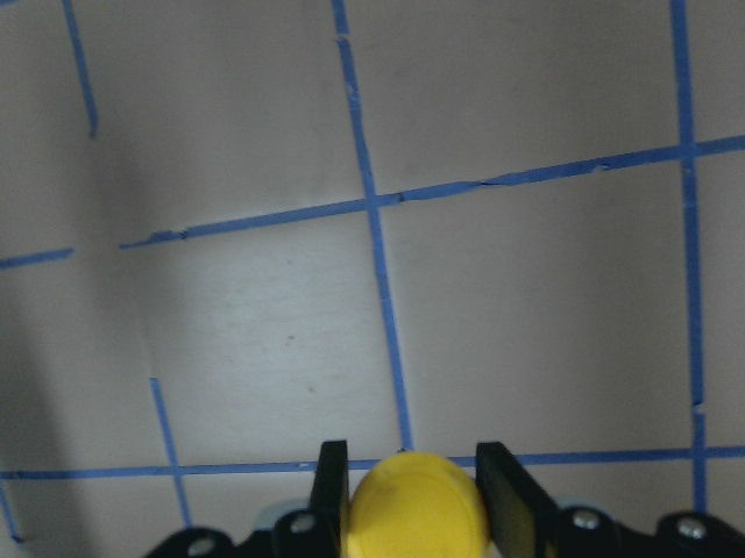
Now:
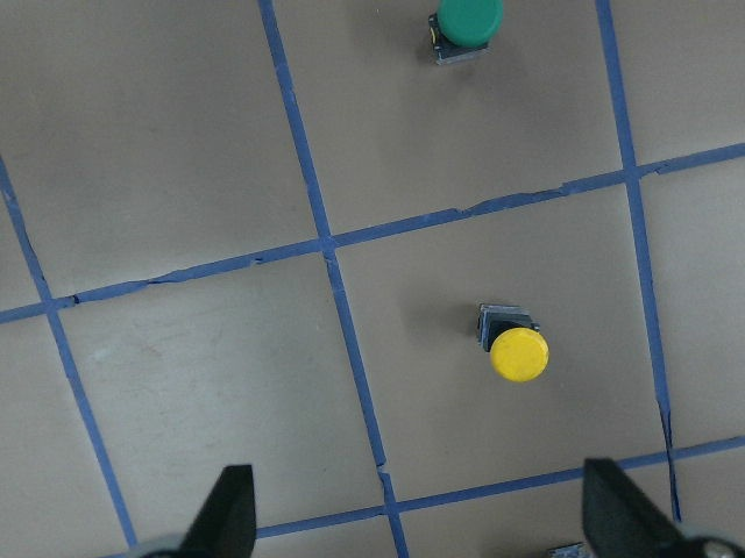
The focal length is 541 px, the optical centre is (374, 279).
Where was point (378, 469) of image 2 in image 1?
[693, 408]
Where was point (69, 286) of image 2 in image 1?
[396, 183]
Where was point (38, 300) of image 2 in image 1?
[362, 196]
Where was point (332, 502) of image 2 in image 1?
[633, 437]
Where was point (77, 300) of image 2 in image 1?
[402, 198]
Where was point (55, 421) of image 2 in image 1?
[356, 317]
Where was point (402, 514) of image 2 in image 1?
[709, 460]
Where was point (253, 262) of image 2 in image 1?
[597, 167]
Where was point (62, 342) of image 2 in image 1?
[378, 238]
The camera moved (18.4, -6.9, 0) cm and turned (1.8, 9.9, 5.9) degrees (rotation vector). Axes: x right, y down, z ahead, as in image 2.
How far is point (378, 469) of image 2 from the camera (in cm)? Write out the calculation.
Match in image 1: (693, 408)
Lens distortion: small
With the camera's turn undone = (693, 408) rotated by (-1.8, -9.9, -5.9) degrees = (591, 388)
Shift in x = 591 - 378 = 213 px
Pixels from centre = 591 - 374 = 217 px
Depth = (focal length * move right - pixels from centre * move ahead) / shift = (541 * 18.4 - 217 * 0) / 213 = (9954.4 - 0) / 213 = 9954.4 / 213 = 46.7 cm
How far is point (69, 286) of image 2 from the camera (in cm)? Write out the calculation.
Match in image 1: (396, 183)
Lens distortion: small
With the camera's turn undone = (396, 183) rotated by (-1.8, -9.9, -5.9) degrees = (293, 203)
Shift in x = 293 - 69 = 224 px
Pixels from centre = 293 - 374 = -81 px
Depth = (focal length * move right - pixels from centre * move ahead) / shift = (541 * 18.4 - (-81) * 0) / 224 = (9954.4 - 0) / 224 = 9954.4 / 224 = 44.4 cm
